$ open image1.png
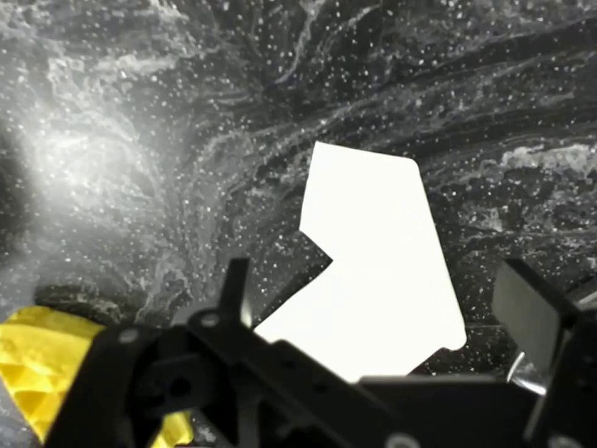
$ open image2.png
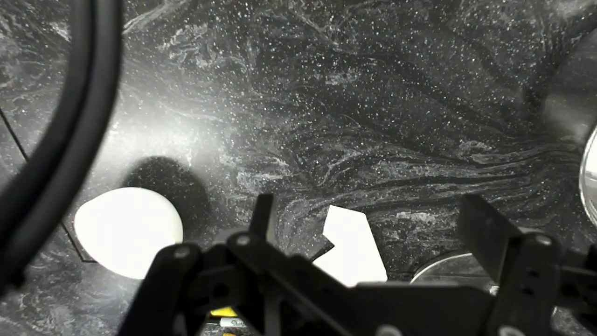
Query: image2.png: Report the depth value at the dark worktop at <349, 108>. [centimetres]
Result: About 31.7 cm.
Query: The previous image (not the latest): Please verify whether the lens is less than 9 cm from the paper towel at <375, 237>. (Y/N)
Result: N.
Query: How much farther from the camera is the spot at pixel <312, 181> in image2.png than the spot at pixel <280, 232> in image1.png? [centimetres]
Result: 16.0 cm.
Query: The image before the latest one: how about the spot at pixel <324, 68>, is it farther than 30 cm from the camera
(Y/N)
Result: N.
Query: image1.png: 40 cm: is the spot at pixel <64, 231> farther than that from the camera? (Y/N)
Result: N.
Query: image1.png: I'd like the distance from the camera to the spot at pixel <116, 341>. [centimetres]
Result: About 10.3 cm.
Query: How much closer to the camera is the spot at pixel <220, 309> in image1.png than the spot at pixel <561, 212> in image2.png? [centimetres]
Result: 21.8 cm.
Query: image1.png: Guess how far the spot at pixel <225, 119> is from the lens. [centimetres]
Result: About 17.6 cm.
